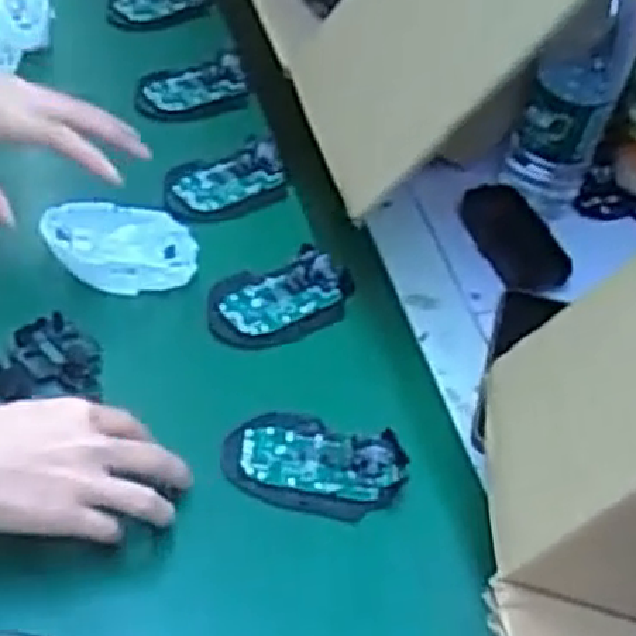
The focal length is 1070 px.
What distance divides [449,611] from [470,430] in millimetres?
152

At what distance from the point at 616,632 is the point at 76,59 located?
28.72 inches

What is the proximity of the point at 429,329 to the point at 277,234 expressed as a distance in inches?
5.46

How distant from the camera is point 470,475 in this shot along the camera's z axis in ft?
2.234

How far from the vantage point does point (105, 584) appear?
618 mm

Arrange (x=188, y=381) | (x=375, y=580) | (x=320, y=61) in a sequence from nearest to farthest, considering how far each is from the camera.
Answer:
1. (x=375, y=580)
2. (x=188, y=381)
3. (x=320, y=61)

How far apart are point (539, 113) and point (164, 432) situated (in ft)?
1.291

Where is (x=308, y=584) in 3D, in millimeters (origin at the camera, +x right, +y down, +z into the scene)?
(-6, 159, 632)

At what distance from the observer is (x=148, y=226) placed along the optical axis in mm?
808

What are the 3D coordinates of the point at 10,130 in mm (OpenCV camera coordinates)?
(-210, -128, 725)

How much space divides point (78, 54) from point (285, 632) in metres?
0.646

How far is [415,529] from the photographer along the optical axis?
65.9 centimetres

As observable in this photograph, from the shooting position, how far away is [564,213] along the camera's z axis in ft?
3.014

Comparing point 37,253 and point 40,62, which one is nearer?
point 37,253

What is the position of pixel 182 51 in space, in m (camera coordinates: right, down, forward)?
(-0.128, -0.250, 1.015)

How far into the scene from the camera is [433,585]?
627 mm

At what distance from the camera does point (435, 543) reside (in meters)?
0.651

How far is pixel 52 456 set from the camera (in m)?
0.573

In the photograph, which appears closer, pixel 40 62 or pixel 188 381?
pixel 188 381

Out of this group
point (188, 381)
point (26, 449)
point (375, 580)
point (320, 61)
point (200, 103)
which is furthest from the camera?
point (200, 103)

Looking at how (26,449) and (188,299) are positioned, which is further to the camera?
(188,299)

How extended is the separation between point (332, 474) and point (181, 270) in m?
0.207

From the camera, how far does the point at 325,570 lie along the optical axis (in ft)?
2.099
